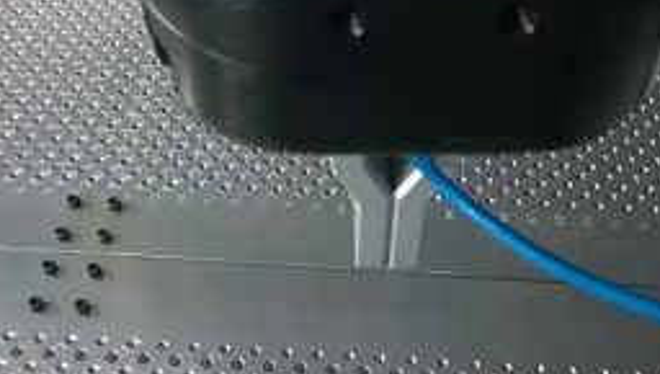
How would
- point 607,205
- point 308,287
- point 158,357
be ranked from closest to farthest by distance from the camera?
point 158,357
point 308,287
point 607,205

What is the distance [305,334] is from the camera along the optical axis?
50.5 cm

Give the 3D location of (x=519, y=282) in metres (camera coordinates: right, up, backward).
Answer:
(0.130, -0.065, -0.536)

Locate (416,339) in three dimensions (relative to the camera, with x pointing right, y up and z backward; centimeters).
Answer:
(5.6, -9.9, -50.5)

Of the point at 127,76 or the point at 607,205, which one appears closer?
the point at 607,205

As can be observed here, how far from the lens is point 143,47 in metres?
0.70

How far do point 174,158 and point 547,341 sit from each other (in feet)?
1.01

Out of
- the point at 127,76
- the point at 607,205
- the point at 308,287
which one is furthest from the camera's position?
the point at 127,76

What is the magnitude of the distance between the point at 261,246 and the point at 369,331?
0.334 ft

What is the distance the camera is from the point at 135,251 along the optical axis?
1.797ft

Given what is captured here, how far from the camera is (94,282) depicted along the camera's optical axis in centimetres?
52.9

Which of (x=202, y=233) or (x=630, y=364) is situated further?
(x=202, y=233)

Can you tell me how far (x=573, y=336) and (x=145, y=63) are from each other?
418 mm

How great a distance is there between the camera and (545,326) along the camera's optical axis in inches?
20.17

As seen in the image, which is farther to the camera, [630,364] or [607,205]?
[607,205]

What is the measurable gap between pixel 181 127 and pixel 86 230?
0.397 feet

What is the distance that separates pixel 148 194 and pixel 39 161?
94 millimetres

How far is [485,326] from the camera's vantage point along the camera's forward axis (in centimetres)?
51.2

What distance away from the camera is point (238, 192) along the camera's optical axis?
58.7cm

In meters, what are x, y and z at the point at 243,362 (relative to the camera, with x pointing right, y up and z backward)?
(-0.055, -0.111, -0.490)

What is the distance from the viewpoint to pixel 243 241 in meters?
0.56

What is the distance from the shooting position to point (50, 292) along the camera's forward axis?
1.716ft

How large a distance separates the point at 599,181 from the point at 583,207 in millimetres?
31
